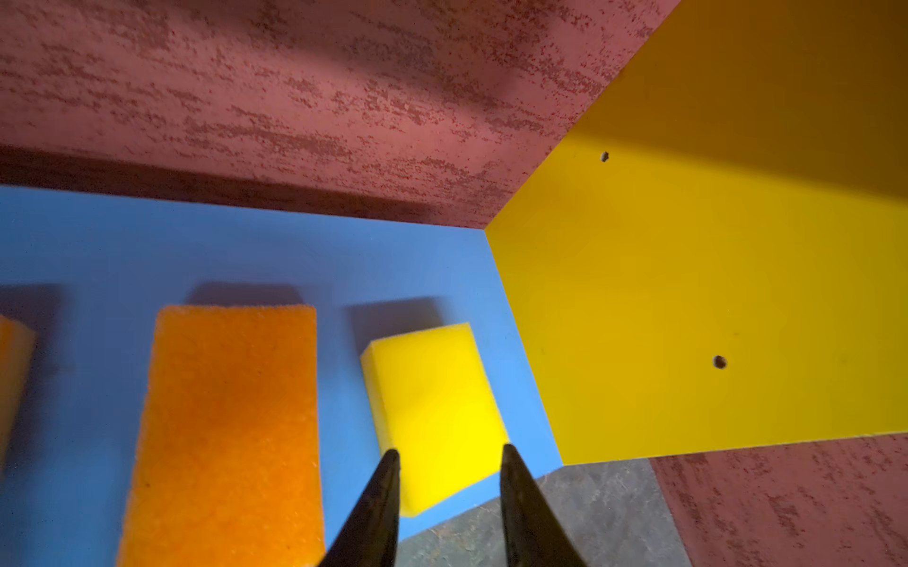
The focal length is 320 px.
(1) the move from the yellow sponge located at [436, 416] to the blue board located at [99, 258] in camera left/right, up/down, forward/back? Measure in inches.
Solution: left by 6.8; up by 3.2; back by 0.6
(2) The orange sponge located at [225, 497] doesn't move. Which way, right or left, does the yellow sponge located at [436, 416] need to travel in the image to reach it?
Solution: left
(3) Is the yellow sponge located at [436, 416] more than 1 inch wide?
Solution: Yes
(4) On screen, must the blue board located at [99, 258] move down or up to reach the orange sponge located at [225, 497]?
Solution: down
